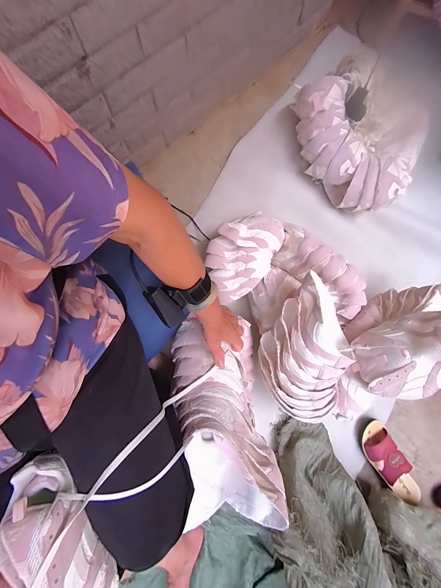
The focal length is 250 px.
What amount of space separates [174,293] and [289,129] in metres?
0.79

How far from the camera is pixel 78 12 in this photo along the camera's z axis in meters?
0.42

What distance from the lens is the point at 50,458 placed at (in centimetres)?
35.9

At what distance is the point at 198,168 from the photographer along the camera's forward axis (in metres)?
0.83

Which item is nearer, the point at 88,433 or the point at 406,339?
the point at 88,433

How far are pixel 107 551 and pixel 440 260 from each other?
1.06m

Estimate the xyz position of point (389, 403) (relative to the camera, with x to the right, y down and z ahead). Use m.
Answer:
(0.462, 0.300, 0.691)

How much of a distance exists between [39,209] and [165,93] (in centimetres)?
68.0

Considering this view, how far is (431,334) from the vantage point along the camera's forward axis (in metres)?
0.48

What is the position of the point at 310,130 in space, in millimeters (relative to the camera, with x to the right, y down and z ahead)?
(263, -480, 741)

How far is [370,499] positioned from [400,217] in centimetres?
80.1

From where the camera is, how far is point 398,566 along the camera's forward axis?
523 millimetres

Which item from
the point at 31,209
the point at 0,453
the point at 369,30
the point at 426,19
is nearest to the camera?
the point at 31,209

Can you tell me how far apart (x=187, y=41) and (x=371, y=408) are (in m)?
1.05

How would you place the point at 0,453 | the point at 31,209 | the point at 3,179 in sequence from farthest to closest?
1. the point at 0,453
2. the point at 31,209
3. the point at 3,179

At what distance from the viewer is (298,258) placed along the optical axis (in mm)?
640

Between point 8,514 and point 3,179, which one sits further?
point 8,514

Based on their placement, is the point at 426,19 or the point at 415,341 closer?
the point at 415,341

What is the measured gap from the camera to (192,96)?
2.360 feet

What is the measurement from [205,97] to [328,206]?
0.49 metres

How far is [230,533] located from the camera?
0.64 metres

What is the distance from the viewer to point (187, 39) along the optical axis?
1.931 feet

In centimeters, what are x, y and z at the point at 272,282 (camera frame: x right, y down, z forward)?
(13.5, -3.0, 65.8)
